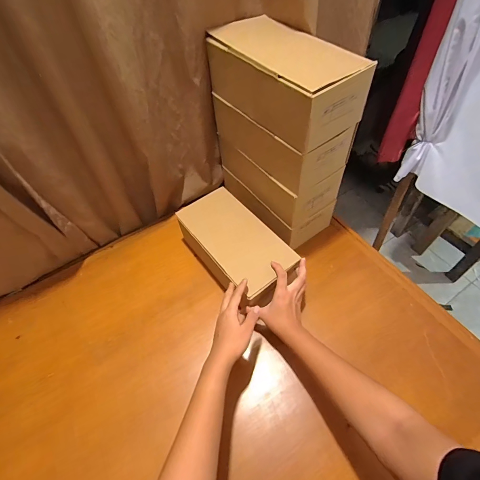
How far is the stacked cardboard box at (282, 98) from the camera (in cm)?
51.9
